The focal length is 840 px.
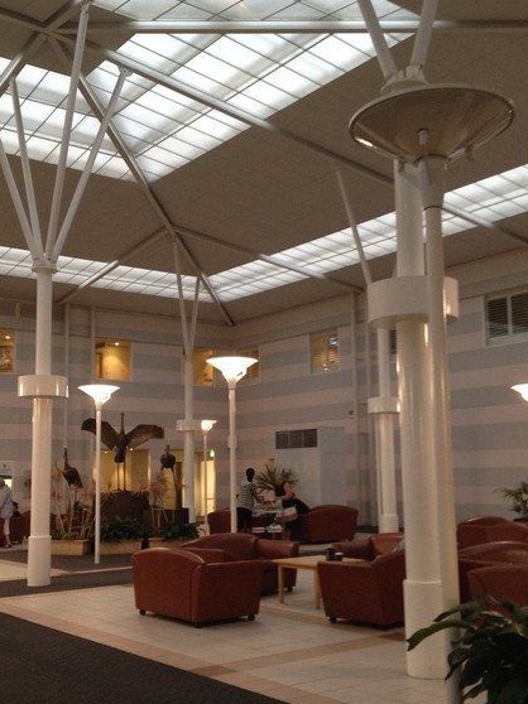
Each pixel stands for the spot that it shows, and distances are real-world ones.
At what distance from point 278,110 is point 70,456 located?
14516 mm

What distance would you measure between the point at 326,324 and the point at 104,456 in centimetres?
902

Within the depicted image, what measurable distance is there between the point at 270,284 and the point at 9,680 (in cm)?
2064

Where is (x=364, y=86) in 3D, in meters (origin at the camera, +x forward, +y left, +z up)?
(14.55, -1.72, 4.56)

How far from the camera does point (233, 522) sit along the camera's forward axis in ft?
44.4

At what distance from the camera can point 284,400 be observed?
28.4 metres

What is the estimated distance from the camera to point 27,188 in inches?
534

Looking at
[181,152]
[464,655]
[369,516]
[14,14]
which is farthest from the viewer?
[369,516]

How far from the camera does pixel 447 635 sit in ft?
12.3

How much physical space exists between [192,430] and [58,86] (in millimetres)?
10458

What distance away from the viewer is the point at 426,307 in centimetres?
705

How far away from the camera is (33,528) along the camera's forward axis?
12.9 metres

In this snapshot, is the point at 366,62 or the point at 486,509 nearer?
the point at 366,62

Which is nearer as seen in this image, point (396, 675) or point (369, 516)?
point (396, 675)

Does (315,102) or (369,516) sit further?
(369,516)

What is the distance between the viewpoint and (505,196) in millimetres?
18863

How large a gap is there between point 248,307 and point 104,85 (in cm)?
1346

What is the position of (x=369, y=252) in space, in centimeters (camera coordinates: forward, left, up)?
(2259, -283, 266)

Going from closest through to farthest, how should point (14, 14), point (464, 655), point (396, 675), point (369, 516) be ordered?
point (464, 655), point (396, 675), point (14, 14), point (369, 516)

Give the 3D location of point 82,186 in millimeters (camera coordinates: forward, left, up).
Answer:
(13972, 3017, 2760)

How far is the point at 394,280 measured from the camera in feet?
23.0

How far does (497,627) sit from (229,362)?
10.2m

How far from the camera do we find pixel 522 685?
3160mm
